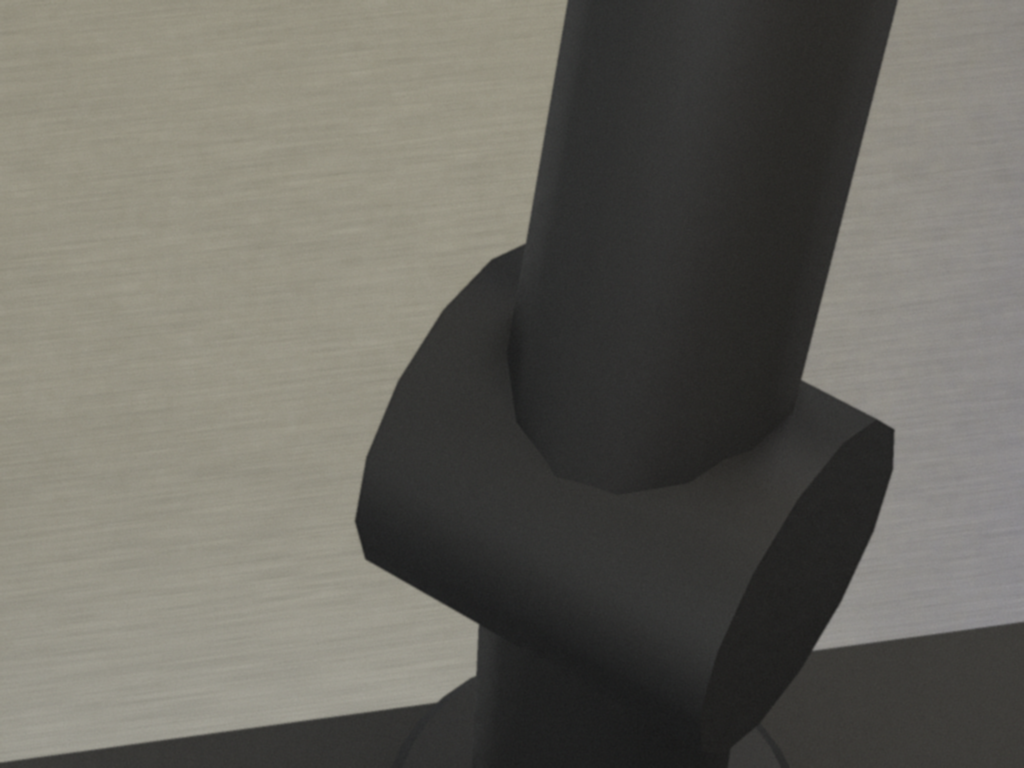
- What's the distance from my viewpoint to the spot at column 988, row 249? Give it in feet.
- Roughly 6.9 feet
- Tell me if the spot at column 119, row 307 is beyond 14 feet from the camera.
- Nope
- Report the point-to-point distance between the spot at column 713, row 391 and the spot at column 451, row 750. Give it in feet.
- Roughly 0.8 feet
- Depth to the spot at column 478, row 753, please. Give it in feet.
- Roughly 2.9 feet
- I want to know how far the spot at column 478, row 753 is from the spot at column 439, row 684. Give it in feet.
- Roughly 3.2 feet
- Is the spot at column 57, row 100 nearer the camera than the spot at column 713, row 391 is?
- Nope
- Along the viewing direction, how far away is the spot at column 451, row 750? Give it in feet.
- Roughly 3.0 feet
